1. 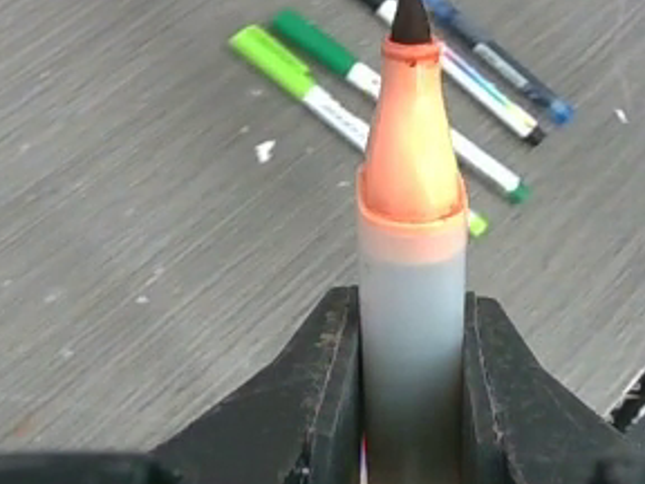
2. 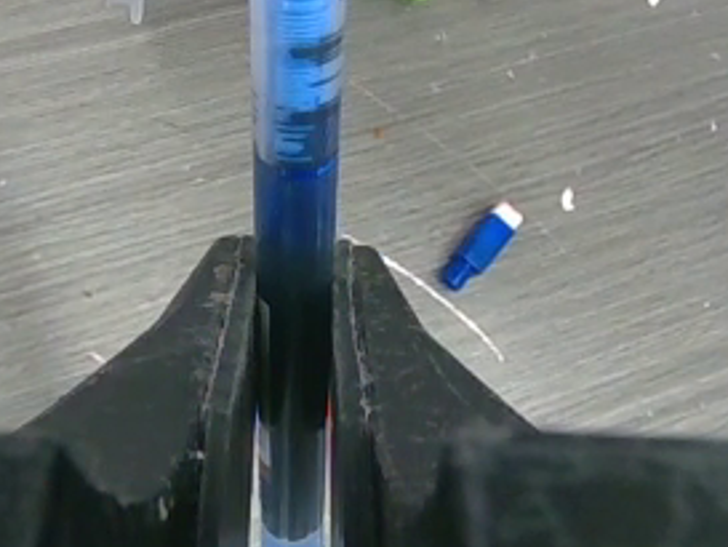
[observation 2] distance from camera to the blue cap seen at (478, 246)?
40.8 cm

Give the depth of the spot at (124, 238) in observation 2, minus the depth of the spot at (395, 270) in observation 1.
27.4 cm

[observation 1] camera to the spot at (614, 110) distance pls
43.5 cm

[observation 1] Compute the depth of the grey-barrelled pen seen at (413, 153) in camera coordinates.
10.5 cm

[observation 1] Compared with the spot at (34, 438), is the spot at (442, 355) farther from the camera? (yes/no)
No

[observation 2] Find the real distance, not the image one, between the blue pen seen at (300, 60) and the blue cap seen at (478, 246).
30.9 cm

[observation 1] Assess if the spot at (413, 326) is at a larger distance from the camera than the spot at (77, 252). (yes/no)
No

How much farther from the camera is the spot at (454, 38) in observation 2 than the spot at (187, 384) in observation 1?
7.5 cm

